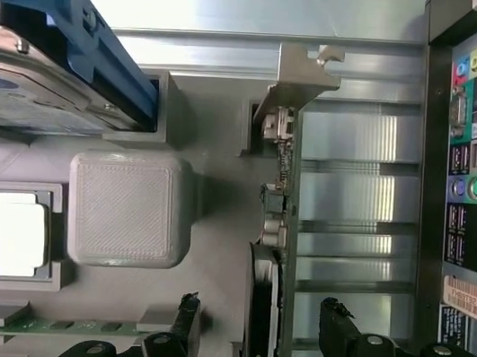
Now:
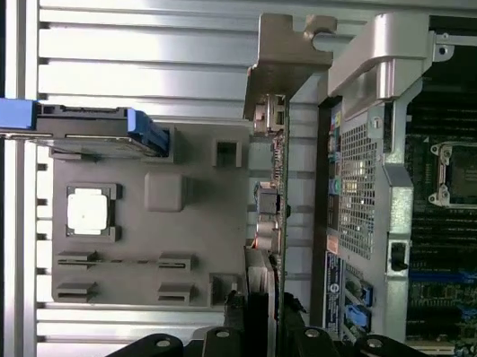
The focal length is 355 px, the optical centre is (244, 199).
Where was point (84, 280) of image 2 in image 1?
[8, 355]
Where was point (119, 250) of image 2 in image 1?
[69, 304]
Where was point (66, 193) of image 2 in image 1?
out of view
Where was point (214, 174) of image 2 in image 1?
[243, 168]
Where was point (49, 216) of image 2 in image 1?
out of view
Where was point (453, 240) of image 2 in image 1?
out of view
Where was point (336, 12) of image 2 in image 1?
out of view
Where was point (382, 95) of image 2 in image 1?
out of view
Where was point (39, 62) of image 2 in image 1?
out of view
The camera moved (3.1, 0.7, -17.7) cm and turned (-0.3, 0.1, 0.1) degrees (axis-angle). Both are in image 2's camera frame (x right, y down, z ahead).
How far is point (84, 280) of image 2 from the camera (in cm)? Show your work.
Same point in image 1: (8, 355)
Lens distortion: small
Without the rotation = (8, 355) rotated by (0.3, -0.1, -0.1) degrees = (8, 353)
Shift in x = 8 - 84 = -76 px
Pixels from centre = 8 - 244 = -236 px
Depth = (focal length * move right - pixels from centre * move ahead) / shift = (355 * 3.1 - (-236) * (-17.7)) / (-76) = (1100.5 - 4177.2) / (-76) = -3076.7 / (-76) = 40.5 cm
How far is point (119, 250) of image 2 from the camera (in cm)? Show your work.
Same point in image 1: (69, 304)
Lens distortion: small
Without the rotation = (69, 304) rotated by (0.3, -0.1, -0.1) degrees = (69, 302)
Shift in y = 302 - 250 = 52 px
Pixels from centre = 302 - 199 = 103 px
Depth = (focal length * move down - pixels from centre * move ahead) / shift = (355 * 0.7 - 103 * (-17.7)) / 52 = (248.5 - (-1823.1)) / 52 = 2071.6 / 52 = 39.8 cm
